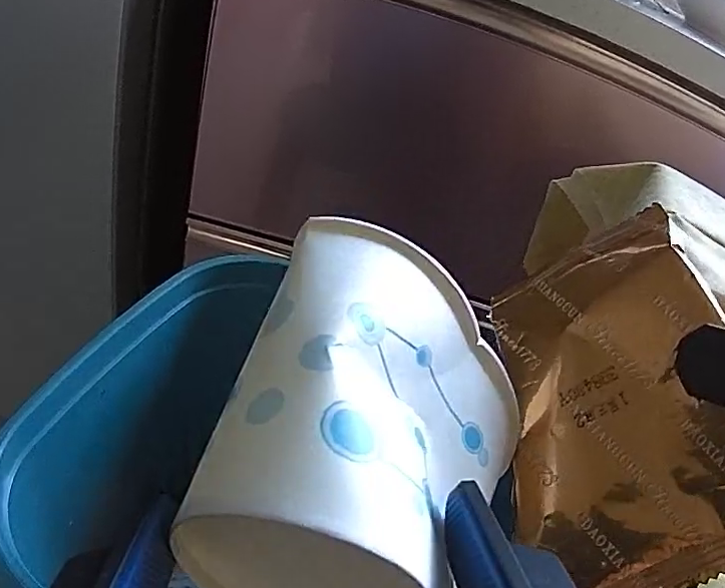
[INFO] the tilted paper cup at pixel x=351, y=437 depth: 102 mm
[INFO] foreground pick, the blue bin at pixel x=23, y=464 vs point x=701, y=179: The blue bin at pixel x=23, y=464
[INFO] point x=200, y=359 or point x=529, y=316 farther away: Point x=200, y=359
